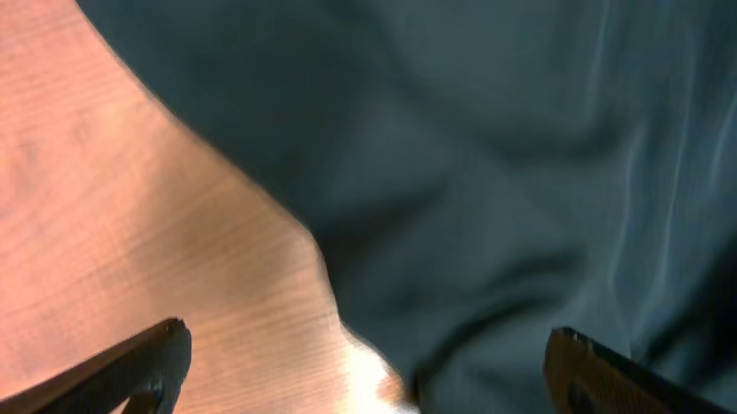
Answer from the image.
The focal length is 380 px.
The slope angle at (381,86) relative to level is 0°.
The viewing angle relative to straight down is 14°.
